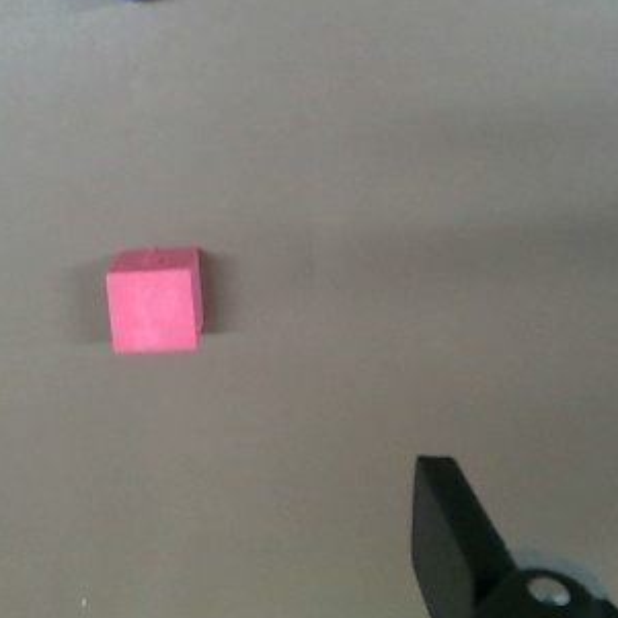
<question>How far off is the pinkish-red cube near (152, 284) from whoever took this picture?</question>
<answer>556 mm</answer>
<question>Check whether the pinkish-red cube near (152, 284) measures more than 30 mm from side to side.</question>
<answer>yes</answer>
